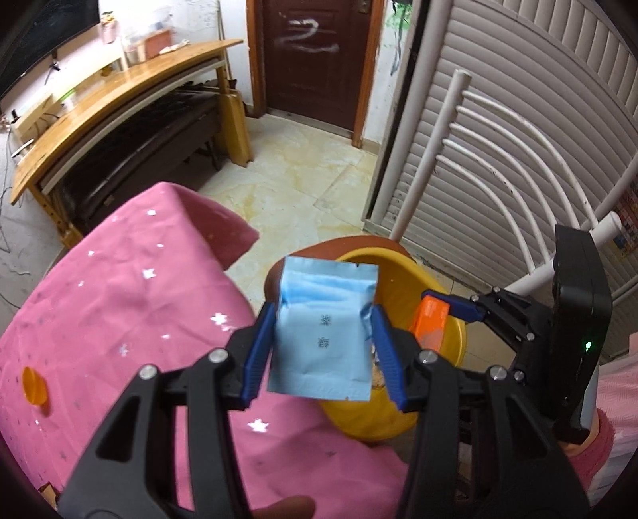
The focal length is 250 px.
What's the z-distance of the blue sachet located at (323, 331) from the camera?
11.5 cm.

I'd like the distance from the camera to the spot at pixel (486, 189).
35.1 cm.

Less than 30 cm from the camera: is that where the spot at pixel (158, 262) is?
Yes.

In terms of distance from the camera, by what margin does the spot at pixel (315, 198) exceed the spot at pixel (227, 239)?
89.4 cm.

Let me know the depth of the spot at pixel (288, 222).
115.3 cm.

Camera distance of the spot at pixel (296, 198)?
123.4 cm.

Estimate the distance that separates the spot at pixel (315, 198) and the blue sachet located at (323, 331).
117.3 cm.

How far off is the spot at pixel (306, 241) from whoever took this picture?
110.3 cm.

